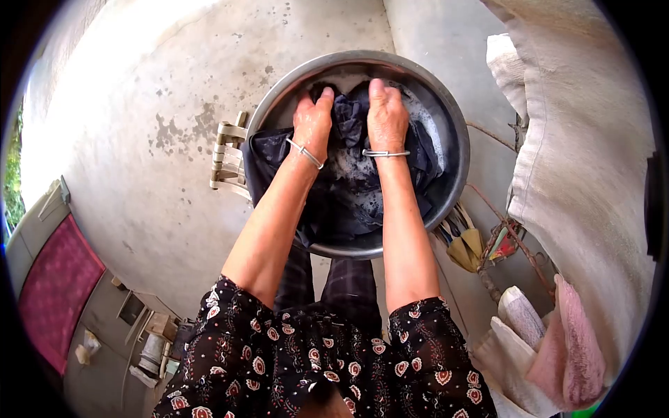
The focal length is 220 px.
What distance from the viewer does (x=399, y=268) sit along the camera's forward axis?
27.9 centimetres

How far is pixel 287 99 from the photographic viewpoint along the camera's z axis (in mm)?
292

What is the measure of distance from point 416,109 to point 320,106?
0.583 feet

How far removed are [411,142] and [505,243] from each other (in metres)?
0.260

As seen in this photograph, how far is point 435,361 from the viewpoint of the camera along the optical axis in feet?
0.536

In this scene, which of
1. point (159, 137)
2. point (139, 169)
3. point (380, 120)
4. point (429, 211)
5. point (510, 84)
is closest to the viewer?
point (510, 84)

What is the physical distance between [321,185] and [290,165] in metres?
0.112

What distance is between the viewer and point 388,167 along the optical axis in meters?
0.273

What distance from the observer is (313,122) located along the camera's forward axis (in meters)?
0.255

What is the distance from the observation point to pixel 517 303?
0.538 feet

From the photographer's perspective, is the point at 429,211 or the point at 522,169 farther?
the point at 429,211

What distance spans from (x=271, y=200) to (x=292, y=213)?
0.103 feet

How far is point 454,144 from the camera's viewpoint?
30.7cm

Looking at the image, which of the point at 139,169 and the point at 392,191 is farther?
the point at 139,169

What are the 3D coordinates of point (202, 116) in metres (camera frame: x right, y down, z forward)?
(-0.626, -0.434, 0.823)

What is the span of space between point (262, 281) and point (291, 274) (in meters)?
0.362

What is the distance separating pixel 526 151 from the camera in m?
0.134

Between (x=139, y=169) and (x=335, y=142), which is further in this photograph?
(x=139, y=169)

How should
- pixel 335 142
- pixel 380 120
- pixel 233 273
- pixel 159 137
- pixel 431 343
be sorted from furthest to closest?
pixel 159 137 → pixel 335 142 → pixel 380 120 → pixel 233 273 → pixel 431 343

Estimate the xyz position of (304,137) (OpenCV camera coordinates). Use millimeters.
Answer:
(-36, -86, 254)

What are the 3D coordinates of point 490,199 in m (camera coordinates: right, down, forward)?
(0.362, -0.019, 0.401)

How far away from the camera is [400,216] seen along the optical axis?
0.899 feet

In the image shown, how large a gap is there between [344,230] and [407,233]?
0.557 ft
